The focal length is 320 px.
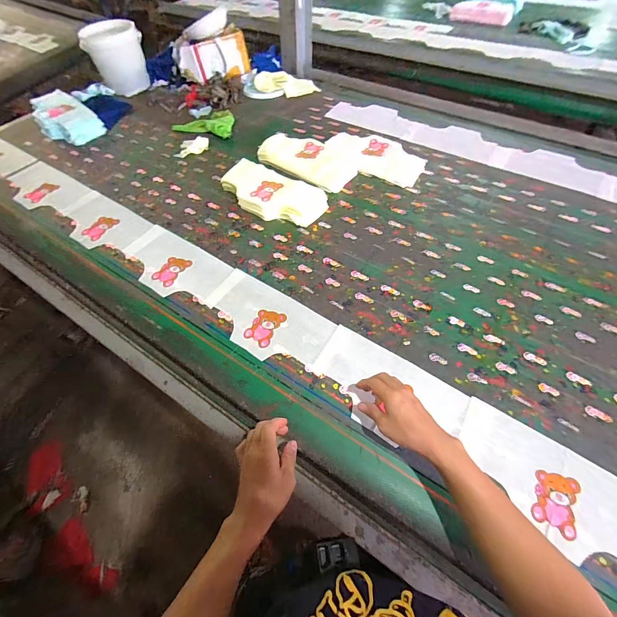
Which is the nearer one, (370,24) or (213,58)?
(213,58)

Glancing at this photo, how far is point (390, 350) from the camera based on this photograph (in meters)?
0.643

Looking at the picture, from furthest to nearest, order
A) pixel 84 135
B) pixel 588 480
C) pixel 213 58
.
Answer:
pixel 213 58 → pixel 84 135 → pixel 588 480

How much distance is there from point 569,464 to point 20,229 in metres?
1.324

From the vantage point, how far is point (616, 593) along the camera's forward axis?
0.437 m

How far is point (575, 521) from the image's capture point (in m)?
0.485

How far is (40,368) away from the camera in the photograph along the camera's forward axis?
1.567 metres

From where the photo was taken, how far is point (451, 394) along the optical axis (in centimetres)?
58.5

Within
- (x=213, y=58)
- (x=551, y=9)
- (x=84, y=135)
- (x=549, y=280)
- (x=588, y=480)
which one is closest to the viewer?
(x=588, y=480)

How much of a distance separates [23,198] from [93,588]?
4.499 ft

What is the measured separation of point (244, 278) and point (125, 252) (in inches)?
12.45

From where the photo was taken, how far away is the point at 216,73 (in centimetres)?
119.2

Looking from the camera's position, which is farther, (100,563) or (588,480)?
(100,563)

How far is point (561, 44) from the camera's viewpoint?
1.394 meters

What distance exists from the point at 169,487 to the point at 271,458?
118.1 cm

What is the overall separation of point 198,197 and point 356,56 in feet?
4.910

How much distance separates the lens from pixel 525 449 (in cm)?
53.7

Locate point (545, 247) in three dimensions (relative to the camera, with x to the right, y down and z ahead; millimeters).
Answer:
(568, -148, 776)

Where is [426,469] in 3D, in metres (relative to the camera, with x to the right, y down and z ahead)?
(0.188, 0.256, 0.516)

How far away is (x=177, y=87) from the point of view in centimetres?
121.3

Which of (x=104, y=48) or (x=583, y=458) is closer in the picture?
(x=583, y=458)

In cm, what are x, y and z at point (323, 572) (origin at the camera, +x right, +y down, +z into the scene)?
(2.1, 37.1, 45.6)

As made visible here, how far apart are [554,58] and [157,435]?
2.434m
